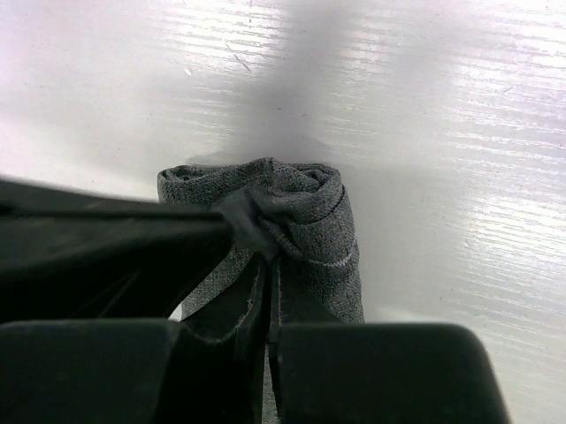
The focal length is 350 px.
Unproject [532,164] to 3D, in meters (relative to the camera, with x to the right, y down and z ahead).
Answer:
(0.081, -0.016, 0.112)

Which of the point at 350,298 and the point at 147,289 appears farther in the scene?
the point at 350,298

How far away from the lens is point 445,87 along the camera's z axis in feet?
0.37

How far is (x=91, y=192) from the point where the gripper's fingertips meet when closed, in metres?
0.10

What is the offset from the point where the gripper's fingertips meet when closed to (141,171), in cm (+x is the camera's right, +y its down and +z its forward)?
(-6.3, -3.9, 1.5)

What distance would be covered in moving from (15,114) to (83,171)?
0.05 meters

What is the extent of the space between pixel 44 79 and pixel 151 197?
75 millimetres

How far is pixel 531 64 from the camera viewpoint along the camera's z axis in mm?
103

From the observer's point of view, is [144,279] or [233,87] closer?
[144,279]

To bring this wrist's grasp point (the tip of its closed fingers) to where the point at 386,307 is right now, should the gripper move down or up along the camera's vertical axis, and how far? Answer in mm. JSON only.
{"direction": "down", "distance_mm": 20}

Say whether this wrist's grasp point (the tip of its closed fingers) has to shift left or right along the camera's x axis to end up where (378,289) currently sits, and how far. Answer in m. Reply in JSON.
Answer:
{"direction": "right", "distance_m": 0.044}

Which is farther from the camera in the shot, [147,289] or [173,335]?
[147,289]

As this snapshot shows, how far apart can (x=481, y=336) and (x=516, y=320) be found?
0.048 ft

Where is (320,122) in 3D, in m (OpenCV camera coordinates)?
(0.013, -0.034, 0.130)

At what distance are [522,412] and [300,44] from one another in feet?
0.56

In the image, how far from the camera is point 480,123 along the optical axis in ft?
0.37

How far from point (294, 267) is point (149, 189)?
84 millimetres

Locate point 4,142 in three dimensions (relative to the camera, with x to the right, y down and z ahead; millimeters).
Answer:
(-152, -39, 187)

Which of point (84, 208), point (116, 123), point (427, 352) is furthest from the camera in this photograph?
point (116, 123)

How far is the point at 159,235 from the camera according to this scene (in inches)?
3.45

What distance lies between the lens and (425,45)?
111mm

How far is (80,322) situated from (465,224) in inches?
4.93

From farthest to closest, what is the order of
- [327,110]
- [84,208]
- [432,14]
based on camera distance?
[327,110] → [432,14] → [84,208]

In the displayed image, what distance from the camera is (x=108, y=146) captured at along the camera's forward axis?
6.50 inches

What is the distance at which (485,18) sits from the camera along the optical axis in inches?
4.07

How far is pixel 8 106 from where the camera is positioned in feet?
0.58

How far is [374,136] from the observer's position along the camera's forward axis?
0.410ft
